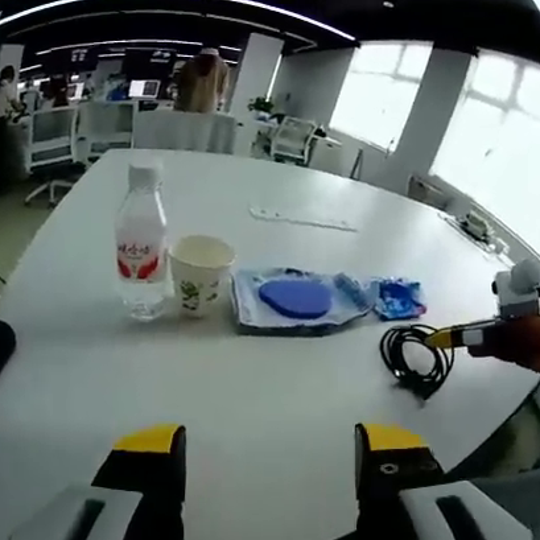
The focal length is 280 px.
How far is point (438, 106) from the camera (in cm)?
212.2
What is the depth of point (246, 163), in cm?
95.8
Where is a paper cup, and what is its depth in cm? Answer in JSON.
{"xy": [202, 272], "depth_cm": 27.9}
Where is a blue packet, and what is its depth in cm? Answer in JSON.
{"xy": [400, 299], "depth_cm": 46.4}
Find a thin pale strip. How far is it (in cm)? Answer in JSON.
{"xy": [299, 218], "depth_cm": 64.0}
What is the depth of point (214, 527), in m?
0.17
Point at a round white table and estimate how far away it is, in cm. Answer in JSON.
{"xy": [236, 400], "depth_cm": 26.2}
